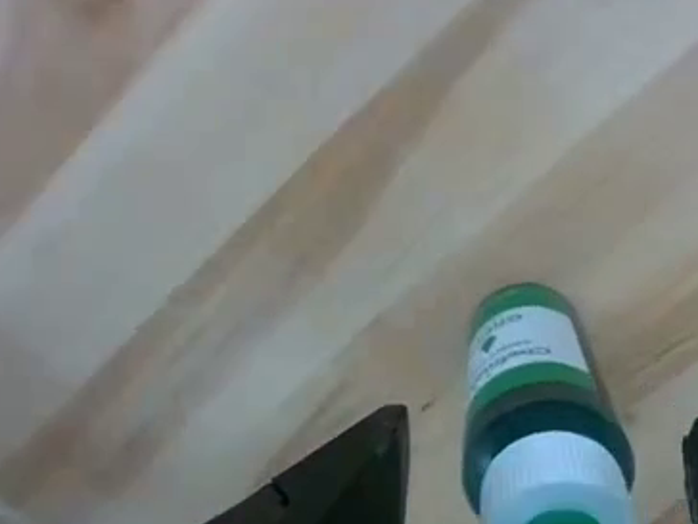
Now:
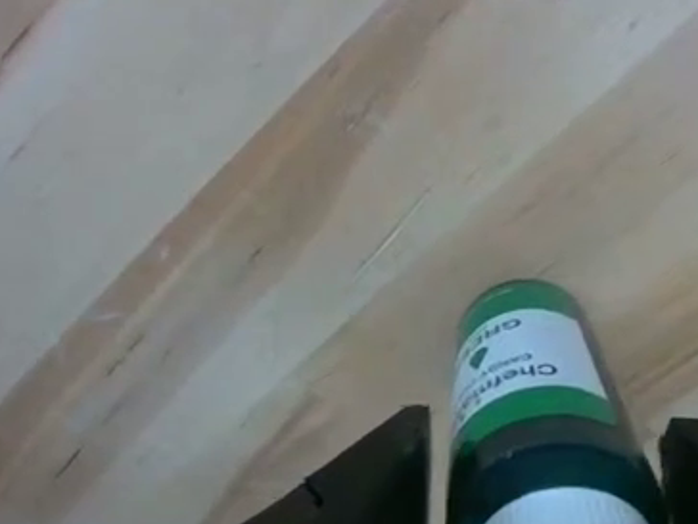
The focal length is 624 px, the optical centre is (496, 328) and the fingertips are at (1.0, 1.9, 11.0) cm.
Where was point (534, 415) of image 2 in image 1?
[530, 382]
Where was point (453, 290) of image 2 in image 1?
[466, 292]
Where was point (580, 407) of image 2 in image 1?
[569, 377]
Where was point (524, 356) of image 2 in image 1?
[525, 341]
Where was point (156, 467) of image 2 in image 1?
[209, 441]
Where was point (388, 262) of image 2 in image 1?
[410, 269]
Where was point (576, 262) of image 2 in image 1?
[571, 267]
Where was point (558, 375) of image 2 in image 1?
[552, 355]
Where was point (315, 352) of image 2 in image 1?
[349, 342]
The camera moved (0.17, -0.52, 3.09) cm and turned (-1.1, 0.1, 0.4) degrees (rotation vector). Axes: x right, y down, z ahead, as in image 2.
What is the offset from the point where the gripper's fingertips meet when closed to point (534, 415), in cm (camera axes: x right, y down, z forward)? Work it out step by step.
Match in image 1: (530, 382)
Lens distortion: small
Without the rotation = (530, 382) rotated by (1.1, -0.1, -0.4) degrees = (529, 370)
Shift in y = 370 - 415 = -45 px
Pixels from centre = 370 - 328 = 42 px
Depth = (focal length * move down - pixels from centre * move ahead) / shift = (624 * (-0.52) - 42 * 3.09) / (-45) = (-324.48 - 129.78) / (-45) = -454.26 / (-45) = 10.1 cm
Right of the camera = (x - centre x) * depth / focal length = (534 - 496) * 10.1 / 624 = 0.6 cm
Down from the camera = (y - centre y) * depth / focal length = (415 - 328) * 10.1 / 624 = 1.4 cm
From the fingertips = (right, down, depth) - fingertips = (0.6, 1.4, 10.1) - (1.0, 1.9, 11.0) = (-0.4, -0.5, -0.9) cm
Between the fingers? yes
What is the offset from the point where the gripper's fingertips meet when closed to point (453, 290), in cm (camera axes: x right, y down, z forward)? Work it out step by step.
Match in image 1: (466, 292)
Lens distortion: small
Without the rotation = (466, 292) rotated by (1.1, -0.1, -0.4) degrees = (465, 280)
Shift in x = 465 - 453 = 12 px
Pixels from centre = 465 - 496 = -31 px
Depth = (focal length * move right - pixels from centre * move ahead) / shift = (624 * 0.17 - (-31) * 3.09) / 12 = (106.08 - (-95.79)) / 12 = 201.87 / 12 = 16.8 cm
Right of the camera = (x - centre x) * depth / focal length = (453 - 496) * 16.8 / 624 = -1.2 cm
Down from the camera = (y - centre y) * depth / focal length = (290 - 328) * 16.8 / 624 = -1.0 cm
From the fingertips = (right, down, depth) - fingertips = (-1.2, -1.0, 16.8) - (1.0, 1.9, 11.0) = (-2.2, -2.9, 5.8) cm
Between the fingers? no
